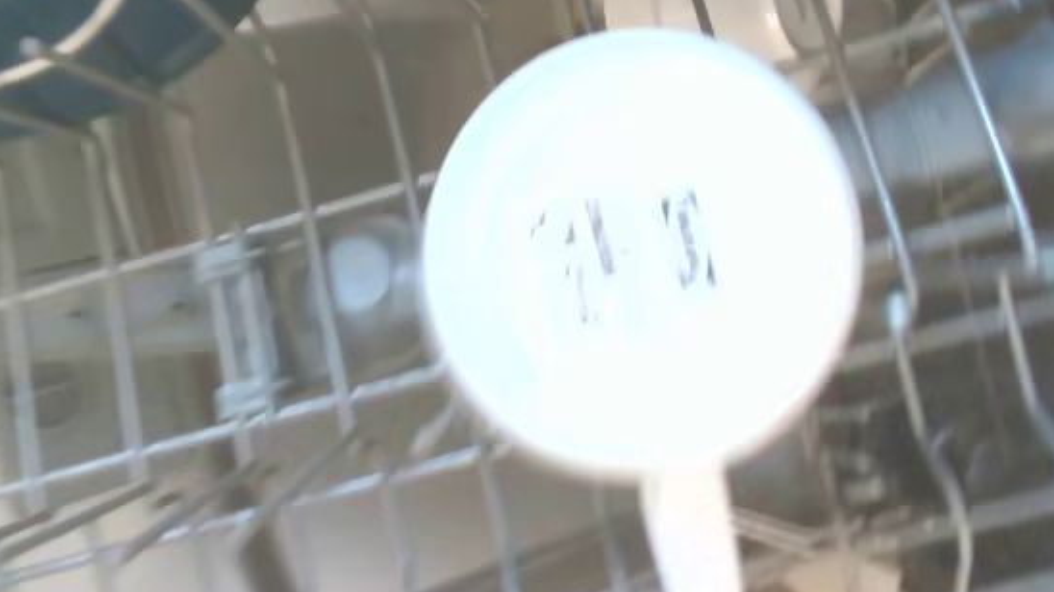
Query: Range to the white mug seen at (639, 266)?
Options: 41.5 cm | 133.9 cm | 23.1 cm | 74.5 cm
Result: 23.1 cm
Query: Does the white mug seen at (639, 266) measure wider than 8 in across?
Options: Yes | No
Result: No
